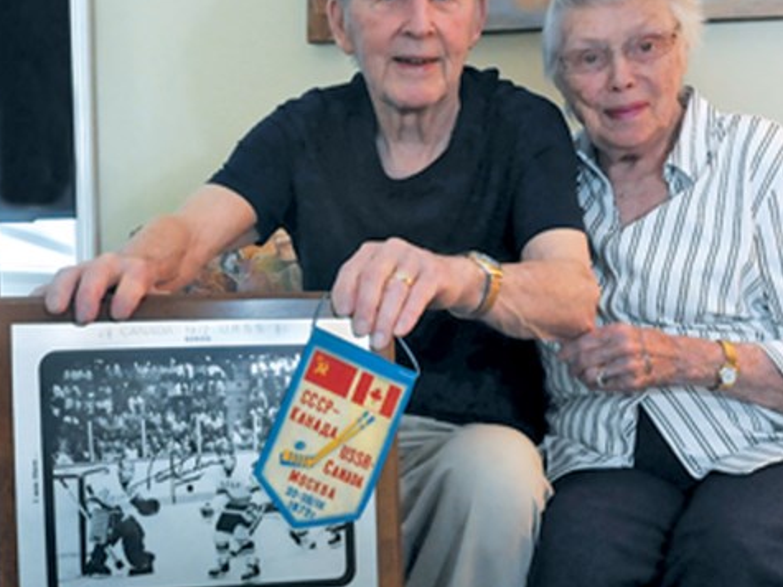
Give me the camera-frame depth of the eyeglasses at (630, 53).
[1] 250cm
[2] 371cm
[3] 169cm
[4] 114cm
[3] 169cm
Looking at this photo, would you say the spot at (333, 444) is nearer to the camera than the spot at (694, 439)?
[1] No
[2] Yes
[2] Yes
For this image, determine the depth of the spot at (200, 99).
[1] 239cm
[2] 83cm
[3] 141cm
[1] 239cm
